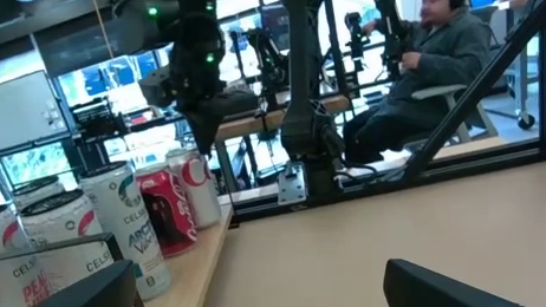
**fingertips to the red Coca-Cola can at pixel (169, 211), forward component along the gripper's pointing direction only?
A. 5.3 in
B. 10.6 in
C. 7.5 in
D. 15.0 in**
D. 15.0 in

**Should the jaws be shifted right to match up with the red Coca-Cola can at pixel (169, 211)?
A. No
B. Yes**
A. No

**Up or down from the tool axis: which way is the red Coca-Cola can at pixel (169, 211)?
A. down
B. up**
A. down

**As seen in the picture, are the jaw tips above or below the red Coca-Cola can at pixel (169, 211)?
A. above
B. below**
B. below

